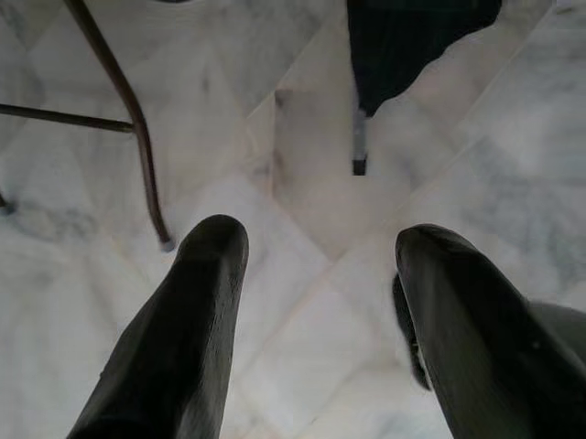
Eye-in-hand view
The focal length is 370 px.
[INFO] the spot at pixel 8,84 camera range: 857 mm
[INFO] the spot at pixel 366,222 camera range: 633 mm
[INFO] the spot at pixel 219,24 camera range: 754 mm
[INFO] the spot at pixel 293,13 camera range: 700 mm
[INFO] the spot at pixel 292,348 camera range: 640 mm
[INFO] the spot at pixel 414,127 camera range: 631 mm
